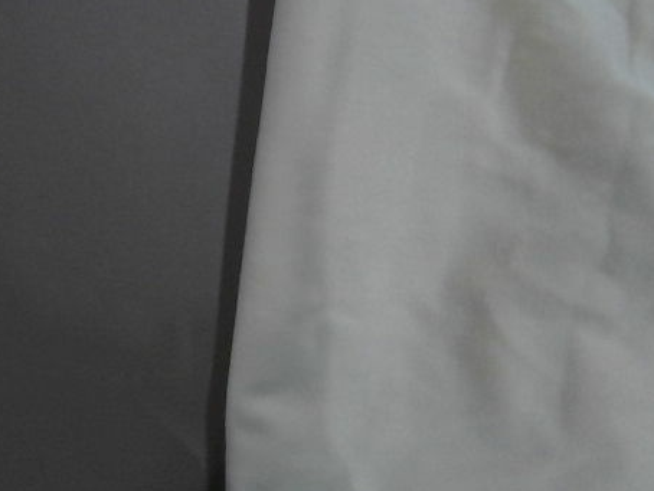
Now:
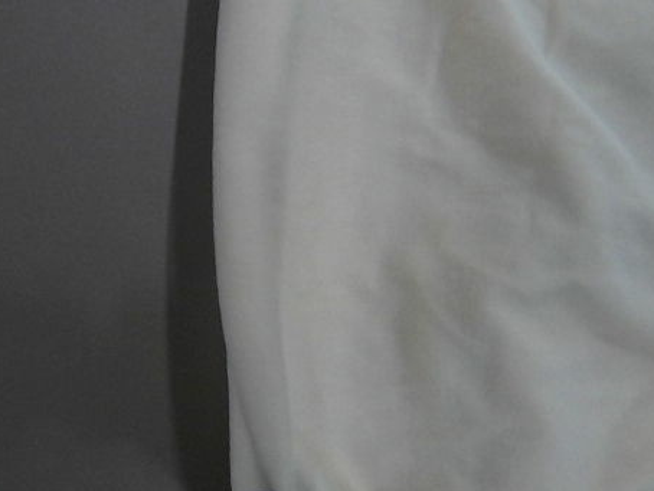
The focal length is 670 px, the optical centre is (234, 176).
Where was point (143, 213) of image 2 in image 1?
[198, 225]
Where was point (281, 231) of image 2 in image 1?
[342, 244]
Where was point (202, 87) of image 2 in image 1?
[260, 94]
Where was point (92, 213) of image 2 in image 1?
[147, 224]
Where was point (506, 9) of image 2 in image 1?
[578, 14]
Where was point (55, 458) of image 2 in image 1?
[106, 479]
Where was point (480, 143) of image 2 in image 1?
[552, 154]
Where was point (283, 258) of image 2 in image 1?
[344, 273]
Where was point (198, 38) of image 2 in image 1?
[256, 44]
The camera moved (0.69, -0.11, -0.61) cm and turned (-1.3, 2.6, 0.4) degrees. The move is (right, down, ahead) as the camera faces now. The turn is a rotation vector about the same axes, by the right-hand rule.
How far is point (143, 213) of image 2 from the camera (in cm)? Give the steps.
In image 1: (198, 225)
Lens distortion: small
Without the rotation = (198, 225) rotated by (1.3, -2.6, -0.4) degrees = (168, 210)
Shift in x = 168 − 143 = 25 px
Pixels from centre = 168 − 234 = -66 px
Depth = (focal length × move right − pixels from centre × move ahead) ÷ shift = (670 × 0.69 − (-66) × (-0.61)) ÷ 25 = (462.3 − 40.26) ÷ 25 = 422.04 ÷ 25 = 16.9 cm
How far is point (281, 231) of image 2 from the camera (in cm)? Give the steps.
In image 1: (342, 244)
Lens distortion: small
Without the rotation = (342, 244) rotated by (1.3, -2.6, -0.4) degrees = (311, 228)
Shift in x = 311 − 281 = 30 px
Pixels from centre = 311 − 234 = 77 px
Depth = (focal length × move right − pixels from centre × move ahead) ÷ shift = (670 × 0.69 − 77 × (-0.61)) ÷ 30 = (462.3 − (-46.97)) ÷ 30 = 509.27 ÷ 30 = 17.0 cm
